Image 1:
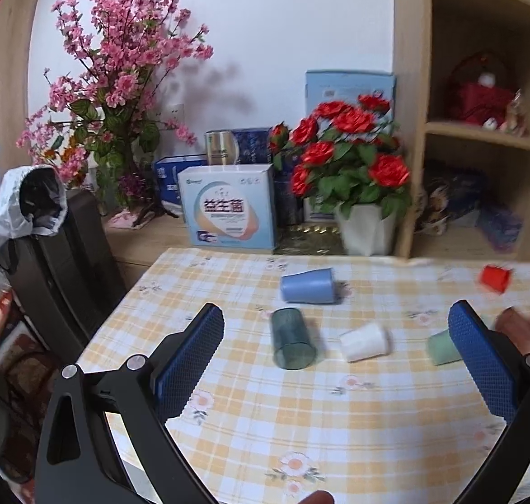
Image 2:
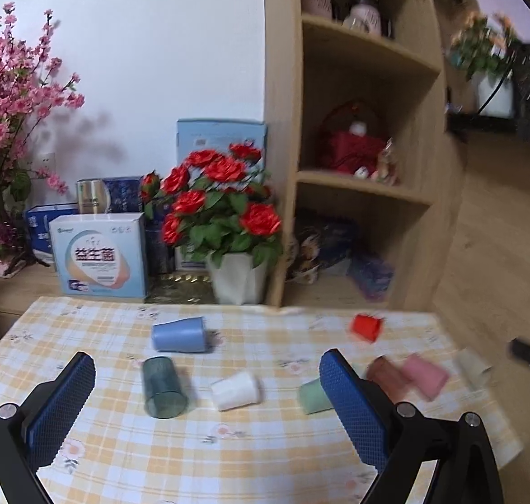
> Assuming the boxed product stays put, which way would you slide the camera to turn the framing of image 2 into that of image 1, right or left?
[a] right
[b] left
b
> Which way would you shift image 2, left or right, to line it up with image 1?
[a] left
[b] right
b
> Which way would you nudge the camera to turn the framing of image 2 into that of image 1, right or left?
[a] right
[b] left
b
